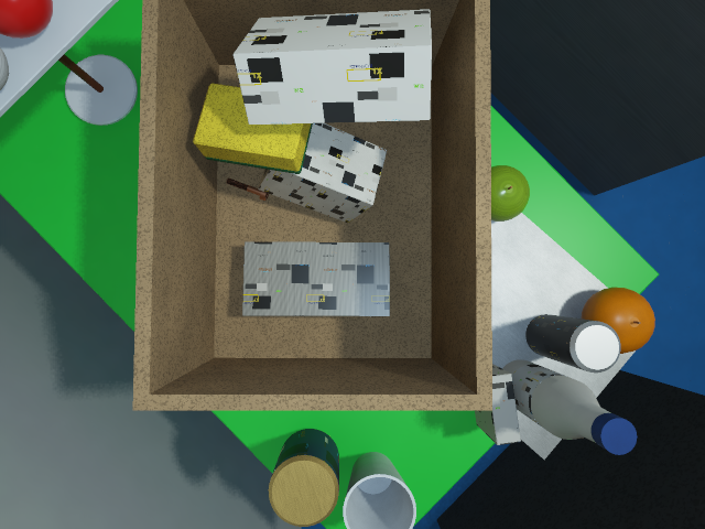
Query: How do the bottle at (567, 408) and the cup at (378, 496) compare, which is closer to the camera?
Result: Of the two, the bottle at (567, 408) and the cup at (378, 496), the one nearest the camera is the bottle.
Query: How do the sponge at (245, 140) and the box at (337, 67) compare, which is closer to the camera?
Result: Of the two, the sponge at (245, 140) and the box at (337, 67), the one nearest the camera is the box.
Query: How do the spot at pixel (288, 38) and the spot at pixel (225, 440) compare, which is closer to the camera?
Result: Of the two, the spot at pixel (288, 38) and the spot at pixel (225, 440), the one nearest the camera is the spot at pixel (288, 38).
